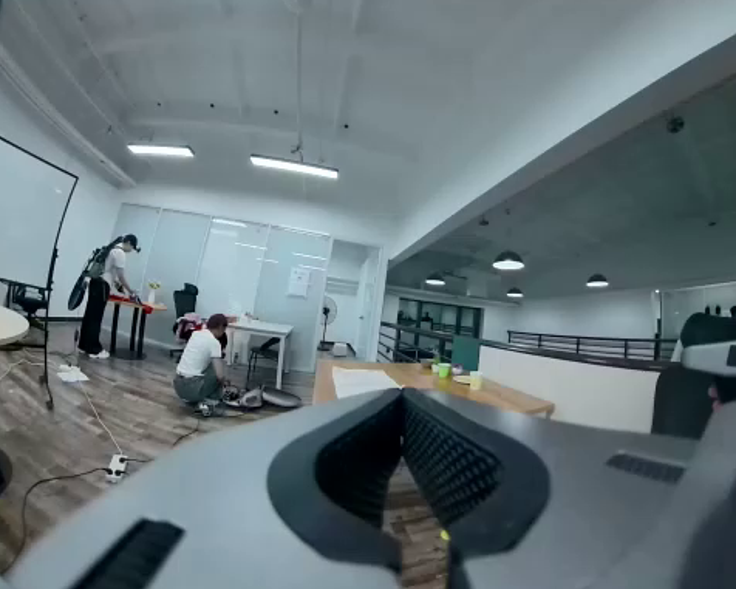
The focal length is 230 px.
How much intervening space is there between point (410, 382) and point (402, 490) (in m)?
0.793

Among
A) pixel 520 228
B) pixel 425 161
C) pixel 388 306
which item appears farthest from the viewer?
pixel 388 306

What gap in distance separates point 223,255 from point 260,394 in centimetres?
261.3

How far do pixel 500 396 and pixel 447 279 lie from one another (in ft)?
16.522

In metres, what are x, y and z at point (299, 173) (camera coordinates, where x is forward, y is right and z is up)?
(3.914, -1.308, 2.180)

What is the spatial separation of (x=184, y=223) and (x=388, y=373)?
451.0 centimetres

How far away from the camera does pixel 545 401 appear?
84.7 cm

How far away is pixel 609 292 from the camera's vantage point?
364.9cm

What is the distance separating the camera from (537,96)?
40.06 inches

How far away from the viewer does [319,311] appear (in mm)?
4026

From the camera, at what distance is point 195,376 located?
1.866 metres

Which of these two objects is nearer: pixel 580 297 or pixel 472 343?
pixel 472 343

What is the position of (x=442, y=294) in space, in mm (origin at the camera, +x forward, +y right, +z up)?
(5802, 1931, -16)

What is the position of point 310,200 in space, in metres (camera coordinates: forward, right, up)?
(4.048, -1.092, 1.708)

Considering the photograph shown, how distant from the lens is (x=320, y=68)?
2.054 meters

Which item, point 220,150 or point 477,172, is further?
point 220,150

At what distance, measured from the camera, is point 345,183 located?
4.069 meters

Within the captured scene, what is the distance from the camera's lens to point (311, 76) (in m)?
2.172

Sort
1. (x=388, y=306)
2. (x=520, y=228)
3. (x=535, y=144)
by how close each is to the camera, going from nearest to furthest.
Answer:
(x=535, y=144) → (x=520, y=228) → (x=388, y=306)

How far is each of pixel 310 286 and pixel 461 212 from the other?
2.822 m

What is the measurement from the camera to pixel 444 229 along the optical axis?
8.346ft

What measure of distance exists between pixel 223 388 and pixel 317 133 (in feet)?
11.711

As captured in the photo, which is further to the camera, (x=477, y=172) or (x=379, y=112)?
(x=379, y=112)
